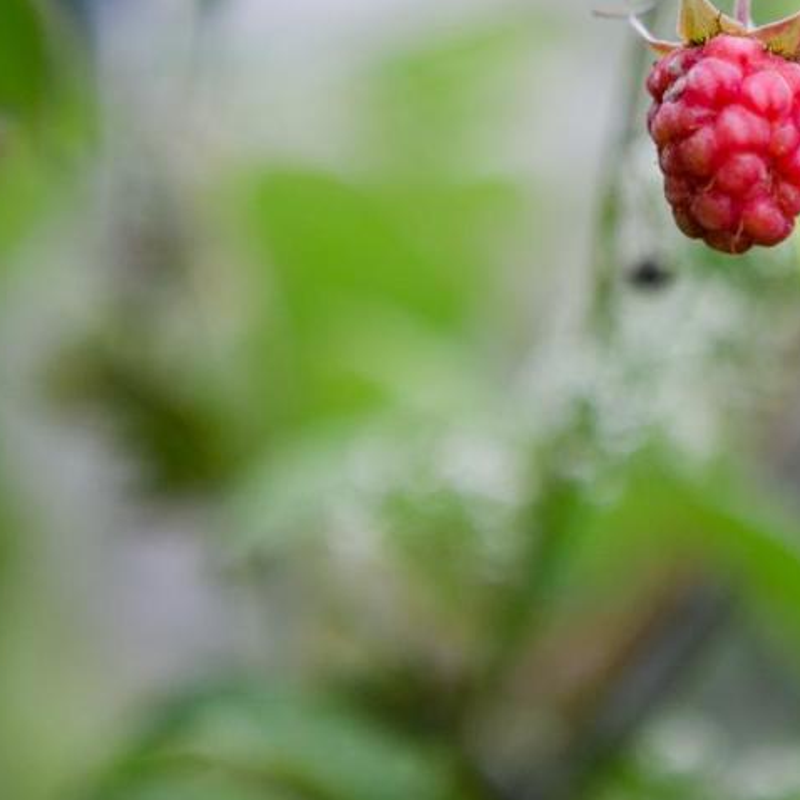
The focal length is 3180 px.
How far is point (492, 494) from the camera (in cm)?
36.7
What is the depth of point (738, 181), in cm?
24.4
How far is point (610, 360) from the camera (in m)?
0.345
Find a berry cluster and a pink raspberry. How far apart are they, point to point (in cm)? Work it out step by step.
Berry cluster: at (787, 126), depth ≈ 24.8 cm
Pink raspberry: at (738, 138), depth ≈ 24.5 cm
Offset in the image plane ≈ 0.4 cm
Depth offset = 24.8 − 24.5 = 0.3 cm
Total distance = √(offset in the image plane² + depth offset²) = √(0.4² + 0.3²) = 0.5 cm
